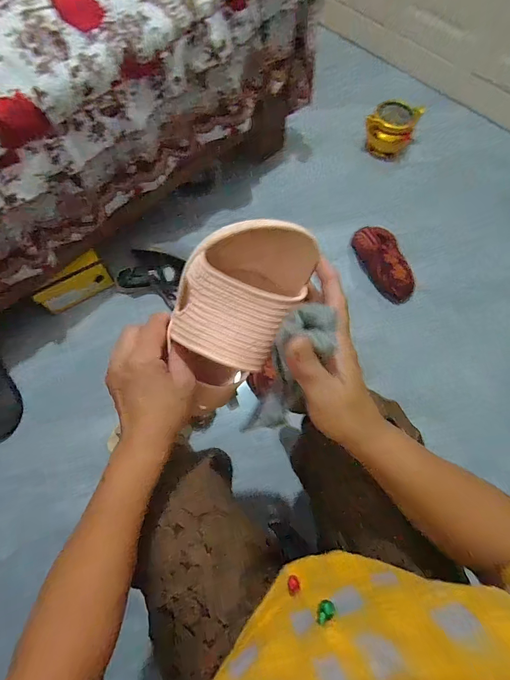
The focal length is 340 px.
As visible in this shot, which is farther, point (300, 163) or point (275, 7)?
point (300, 163)

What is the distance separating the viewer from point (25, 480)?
80.5cm

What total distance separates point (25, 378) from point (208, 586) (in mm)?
737

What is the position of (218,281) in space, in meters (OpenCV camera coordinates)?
(-0.028, -0.045, 0.260)

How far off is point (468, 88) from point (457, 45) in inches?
6.68

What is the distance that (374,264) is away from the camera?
91.3 cm

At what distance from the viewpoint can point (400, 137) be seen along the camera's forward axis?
1.109 meters

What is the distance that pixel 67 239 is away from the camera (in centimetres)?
75.3

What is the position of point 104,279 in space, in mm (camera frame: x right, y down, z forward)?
(-400, -160, 903)

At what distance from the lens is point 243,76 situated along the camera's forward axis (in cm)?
78.7

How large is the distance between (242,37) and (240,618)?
1005 millimetres

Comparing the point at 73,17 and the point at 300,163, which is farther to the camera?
the point at 300,163

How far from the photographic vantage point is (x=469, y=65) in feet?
4.509

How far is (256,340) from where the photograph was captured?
277mm

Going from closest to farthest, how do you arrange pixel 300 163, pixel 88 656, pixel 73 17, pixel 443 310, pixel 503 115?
1. pixel 88 656
2. pixel 73 17
3. pixel 443 310
4. pixel 300 163
5. pixel 503 115

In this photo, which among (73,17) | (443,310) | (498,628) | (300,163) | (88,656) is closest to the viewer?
(498,628)

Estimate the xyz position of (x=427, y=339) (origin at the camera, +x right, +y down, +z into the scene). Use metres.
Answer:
(0.497, -0.002, 0.981)

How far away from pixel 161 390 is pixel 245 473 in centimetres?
59.0

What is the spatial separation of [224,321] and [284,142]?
3.551 ft

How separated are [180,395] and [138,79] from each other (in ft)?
2.096

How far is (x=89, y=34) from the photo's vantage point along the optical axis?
56.2 centimetres

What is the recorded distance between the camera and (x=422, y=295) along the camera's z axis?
1.004 metres

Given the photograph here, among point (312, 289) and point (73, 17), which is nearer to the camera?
point (312, 289)
